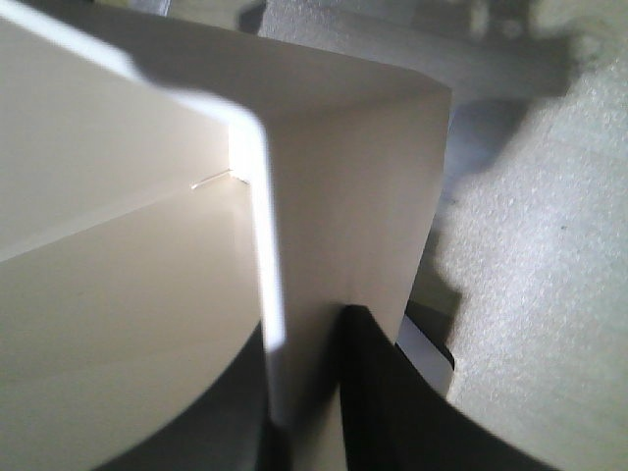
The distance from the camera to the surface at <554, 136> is 26 in.
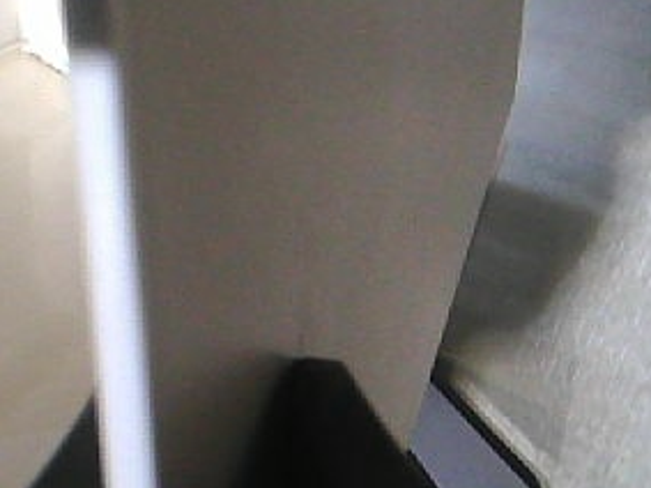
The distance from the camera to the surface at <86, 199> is 3 in.
